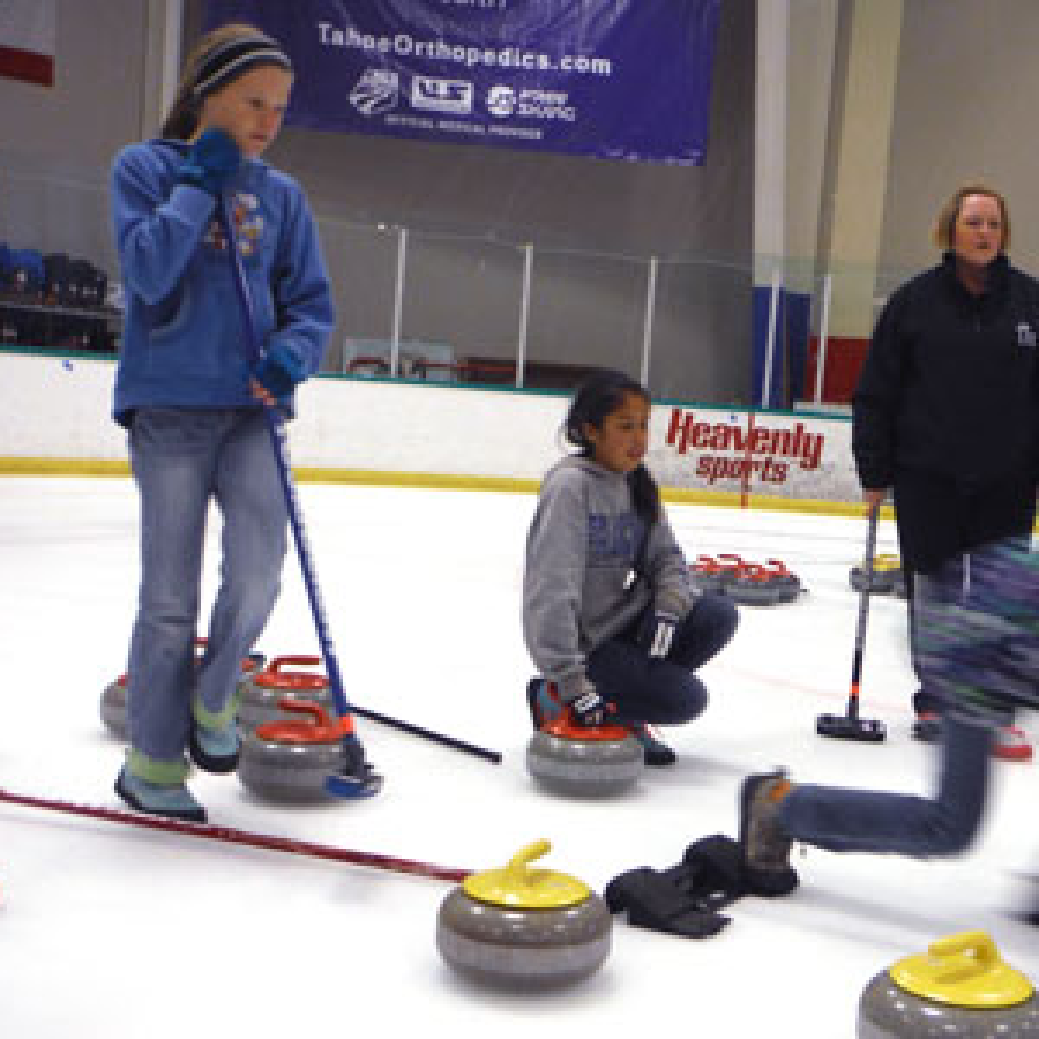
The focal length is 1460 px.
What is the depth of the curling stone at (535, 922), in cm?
175.6
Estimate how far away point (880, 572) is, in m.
6.020
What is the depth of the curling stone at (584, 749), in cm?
259.8
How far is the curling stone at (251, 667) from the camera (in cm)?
282.0
